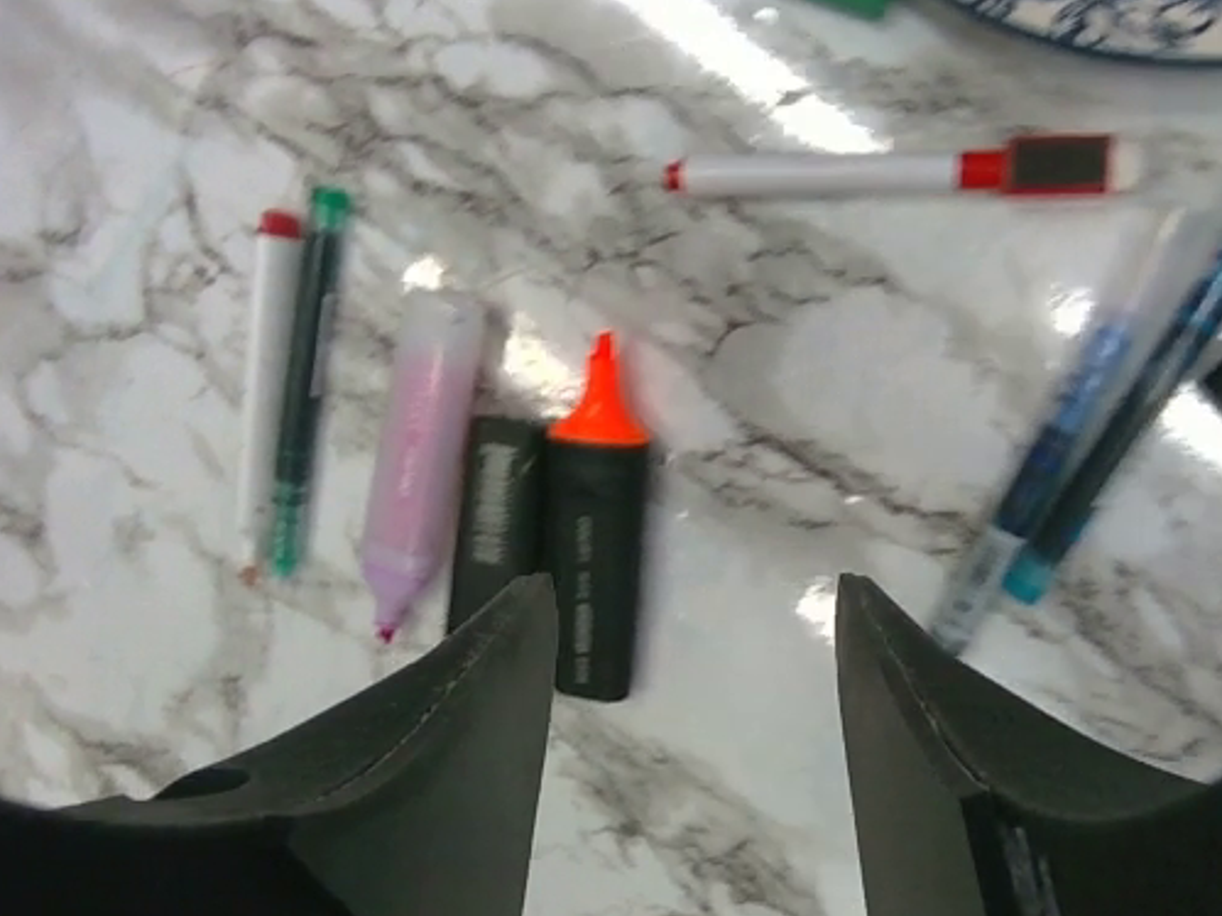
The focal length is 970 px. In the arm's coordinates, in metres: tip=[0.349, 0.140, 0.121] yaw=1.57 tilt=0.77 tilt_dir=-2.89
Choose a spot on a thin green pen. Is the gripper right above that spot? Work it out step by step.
Thin green pen: at (326, 204)
Where the gripper would land: (806, 495)
Offset right in the image ≈ -0.133 m
Offset up in the image ≈ 0.080 m
Image right, in the arm's axes = (cos(yaw), sin(yaw)) = (cos(1.57), sin(1.57)) = (0.001, 1.000)
Image up, in the arm's axes = (-sin(yaw), cos(yaw)) = (-1.000, 0.001)
Move = offset right × image right + offset up × image up = -0.133 × (0.001, 1.000) + 0.080 × (-1.000, 0.001) = (-0.080, -0.133) m
Goal = tip + move = (0.349, 0.140) + (-0.080, -0.133) = (0.269, 0.007) m
Length of the move = √((-0.080)² + (-0.133)²) = 0.155 m
Lined up (within 0.02 m)? 0.155 ≥ 0.02, so no
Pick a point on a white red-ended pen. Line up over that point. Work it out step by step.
White red-ended pen: at (1051, 162)
Where the gripper would land: (806, 495)
Offset right in the image ≈ 0.058 m
Offset up in the image ≈ 0.078 m
Image right, in the arm's axes = (cos(yaw), sin(yaw)) = (cos(1.57), sin(1.57)) = (0.001, 1.000)
Image up, in the arm's axes = (-sin(yaw), cos(yaw)) = (-1.000, 0.001)
Move = offset right × image right + offset up × image up = 0.058 × (0.001, 1.000) + 0.078 × (-1.000, 0.001) = (-0.078, 0.058) m
Goal = tip + move = (0.349, 0.140) + (-0.078, 0.058) = (0.271, 0.198) m
Length of the move = √((-0.078)² + 0.058²) = 0.097 m
Lined up before the move (within 0.02 m)? 0.097 ≥ 0.02, so no
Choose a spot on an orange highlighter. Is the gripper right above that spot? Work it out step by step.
Orange highlighter: at (598, 449)
Where the gripper would land: (806, 495)
Offset right in the image ≈ -0.051 m
Offset up in the image ≈ 0.013 m
Image right, in the arm's axes = (cos(yaw), sin(yaw)) = (cos(1.57), sin(1.57)) = (0.001, 1.000)
Image up, in the arm's axes = (-sin(yaw), cos(yaw)) = (-1.000, 0.001)
Move = offset right × image right + offset up × image up = -0.051 × (0.001, 1.000) + 0.013 × (-1.000, 0.001) = (-0.013, -0.051) m
Goal = tip + move = (0.349, 0.140) + (-0.013, -0.051) = (0.336, 0.089) m
Length of the move = √((-0.013)² + (-0.051)²) = 0.053 m
Lined up (within 0.02 m)? 0.053 ≥ 0.02, so no
